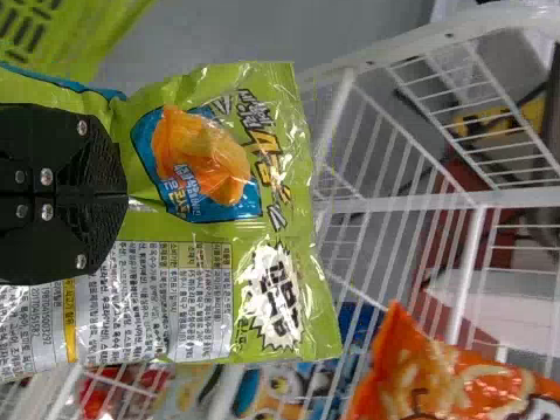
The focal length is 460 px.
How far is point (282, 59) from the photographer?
63.91 inches

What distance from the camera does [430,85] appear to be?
7.043ft

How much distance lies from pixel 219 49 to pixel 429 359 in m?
1.284

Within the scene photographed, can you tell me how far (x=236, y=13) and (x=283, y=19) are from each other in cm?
20.8

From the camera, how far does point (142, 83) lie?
50.49 inches

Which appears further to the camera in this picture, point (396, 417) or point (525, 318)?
point (525, 318)

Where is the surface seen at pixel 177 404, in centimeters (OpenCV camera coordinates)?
(-12.2, 23.1, 55.4)

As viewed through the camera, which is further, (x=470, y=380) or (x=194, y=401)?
(x=194, y=401)

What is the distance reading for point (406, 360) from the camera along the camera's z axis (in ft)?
1.274

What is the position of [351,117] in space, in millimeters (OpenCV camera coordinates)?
(286, -372, 1839)

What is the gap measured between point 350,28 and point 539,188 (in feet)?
5.080

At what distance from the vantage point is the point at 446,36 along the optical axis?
1.110 feet

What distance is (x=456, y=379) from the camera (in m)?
0.367

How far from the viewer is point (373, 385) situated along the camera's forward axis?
39.1 cm

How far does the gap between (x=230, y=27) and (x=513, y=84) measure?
1.363 metres

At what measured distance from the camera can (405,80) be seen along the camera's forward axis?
2041 mm

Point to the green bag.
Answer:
(294, 183)

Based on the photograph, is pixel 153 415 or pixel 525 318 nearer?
pixel 153 415
